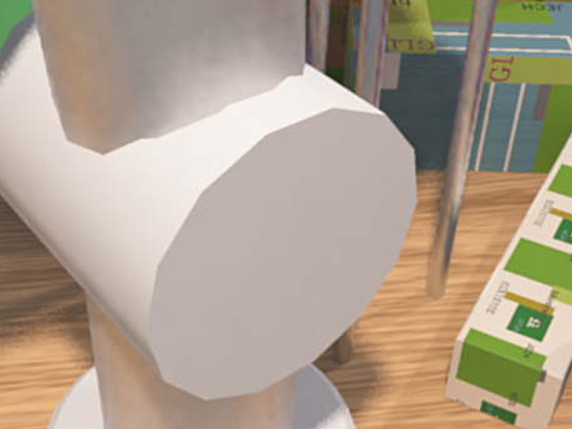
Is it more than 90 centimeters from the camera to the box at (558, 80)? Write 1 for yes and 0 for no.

0

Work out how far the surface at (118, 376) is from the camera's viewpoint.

Estimated at 30.8 centimeters.

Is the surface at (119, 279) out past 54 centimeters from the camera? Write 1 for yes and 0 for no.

0

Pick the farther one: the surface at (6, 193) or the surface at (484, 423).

It's the surface at (484, 423).

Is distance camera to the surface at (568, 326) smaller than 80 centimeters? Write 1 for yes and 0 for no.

1

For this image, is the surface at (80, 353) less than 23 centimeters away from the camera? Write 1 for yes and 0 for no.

0

